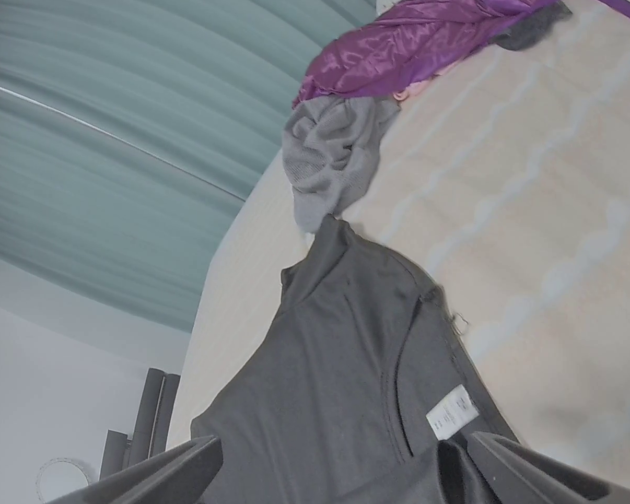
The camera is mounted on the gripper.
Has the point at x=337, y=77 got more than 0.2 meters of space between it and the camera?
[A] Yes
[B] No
[A]
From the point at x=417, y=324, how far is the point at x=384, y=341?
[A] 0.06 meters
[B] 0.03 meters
[B]
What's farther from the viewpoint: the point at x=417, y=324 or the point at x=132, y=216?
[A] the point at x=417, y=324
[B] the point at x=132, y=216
[B]
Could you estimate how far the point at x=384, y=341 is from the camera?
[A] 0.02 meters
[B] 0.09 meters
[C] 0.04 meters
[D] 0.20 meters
[D]
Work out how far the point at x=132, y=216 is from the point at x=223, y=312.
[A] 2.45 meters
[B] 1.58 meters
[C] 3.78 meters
[B]
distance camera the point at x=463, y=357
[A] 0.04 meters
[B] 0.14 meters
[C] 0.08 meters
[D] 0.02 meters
[B]
